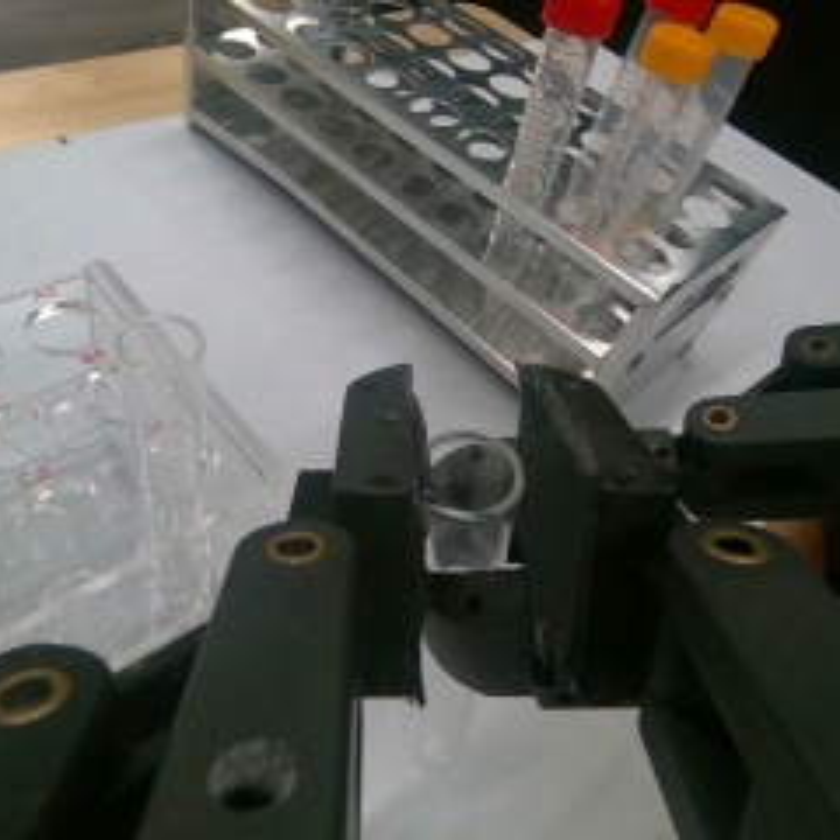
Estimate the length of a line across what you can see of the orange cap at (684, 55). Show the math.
Actual size: about 2.0 cm
Endpoints: (645, 40), (707, 65)
Size in pixels = sqrt((707 - 645)^2 + (65 - 40)^2) = 67 px
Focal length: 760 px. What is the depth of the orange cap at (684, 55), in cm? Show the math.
Depth = focal length * actual size / size in pixels = 760 * 2.0 / 67 = 22.7 cm
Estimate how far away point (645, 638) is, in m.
0.08
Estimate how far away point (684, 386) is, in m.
0.32
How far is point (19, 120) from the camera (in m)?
0.38
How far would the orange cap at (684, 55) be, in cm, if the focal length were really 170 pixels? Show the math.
Depth = focal length * actual size / size in pixels = 170 * 2.0 / 67 = 5.1 cm
